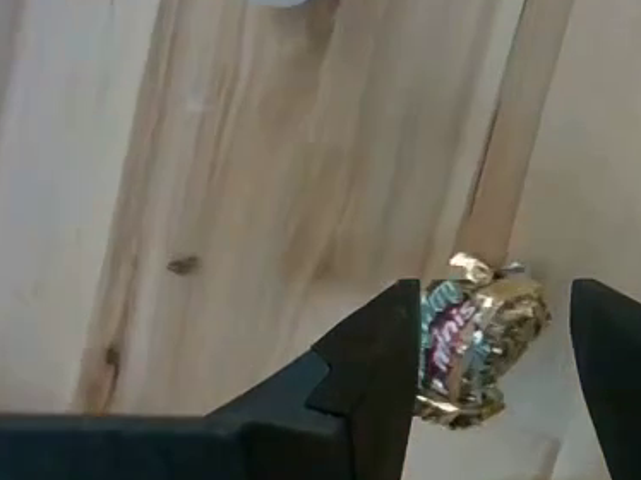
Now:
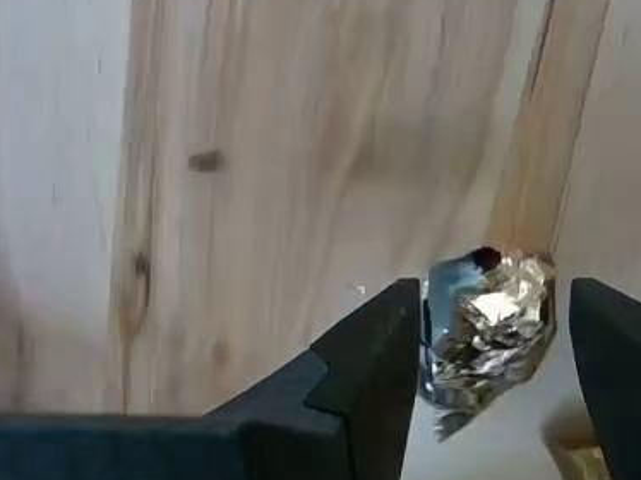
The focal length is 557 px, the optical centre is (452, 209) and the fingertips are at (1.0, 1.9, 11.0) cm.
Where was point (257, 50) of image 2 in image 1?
[239, 174]
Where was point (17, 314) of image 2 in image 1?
out of view
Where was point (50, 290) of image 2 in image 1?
[18, 378]
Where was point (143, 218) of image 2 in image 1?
[119, 313]
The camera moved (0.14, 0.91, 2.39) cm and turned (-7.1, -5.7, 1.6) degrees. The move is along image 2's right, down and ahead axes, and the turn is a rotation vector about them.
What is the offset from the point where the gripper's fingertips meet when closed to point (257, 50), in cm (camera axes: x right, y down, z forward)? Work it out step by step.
In image 1: (239, 174)
Lens distortion: small
Corrected for the turn = (239, 174) rotated by (7.1, 5.7, -1.6) degrees = (296, 111)
Shift in y = 111 − 50 = 61 px
Pixels from centre = 111 − 209 = -98 px
Depth = (focal length × move down − pixels from centre × move ahead) / shift = (557 × 0.91 − (-98) × 2.39) / 61 = (506.87 − (-234.22)) / 61 = 741.09 / 61 = 12.1 cm
Right of the camera = (x − centre x) × depth / focal length = (257 − 452) × 12.1 / 557 = -4.2 cm
Down from the camera = (y − centre y) × depth / focal length = (50 − 209) × 12.1 / 557 = -3.5 cm
Offset = (right, down, depth) − fingertips = (-4.2, -3.5, 12.1) − (1.0, 1.9, 11.0) = (-5.2, -5.4, 1.1) cm
Between the fingers? no
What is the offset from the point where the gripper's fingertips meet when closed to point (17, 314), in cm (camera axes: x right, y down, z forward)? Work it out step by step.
In image 1: out of view, so can't triangulate
Estimated depth ≈ 13.9 cm
Right of the camera ≈ -11.0 cm
Down from the camera ≈ 2.7 cm
Offset = (right, down, depth) − fingertips = (-11.0, 2.7, 13.9) − (1.0, 1.9, 11.0) = (-12.0, 0.8, 2.9) cm
Between the fingers? no
